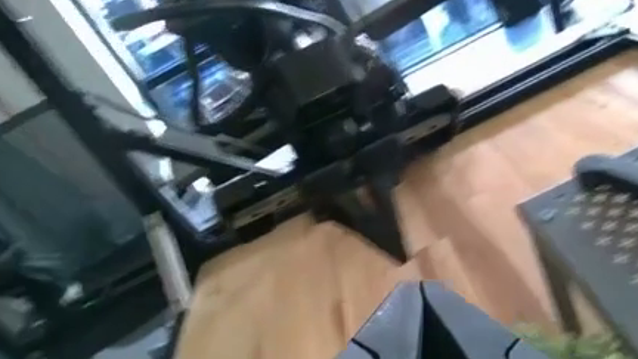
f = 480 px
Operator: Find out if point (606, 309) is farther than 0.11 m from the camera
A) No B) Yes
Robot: B
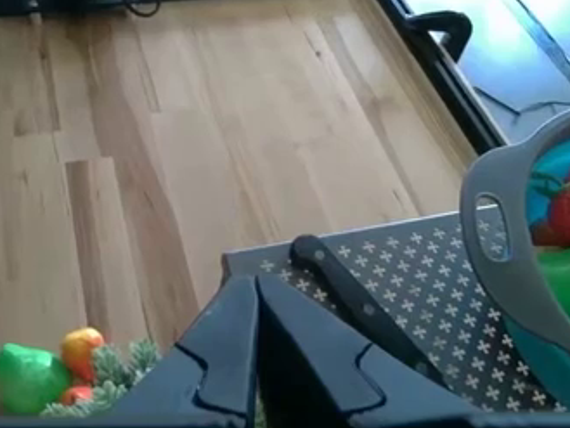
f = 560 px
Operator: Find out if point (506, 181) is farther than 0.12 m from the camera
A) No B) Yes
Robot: B
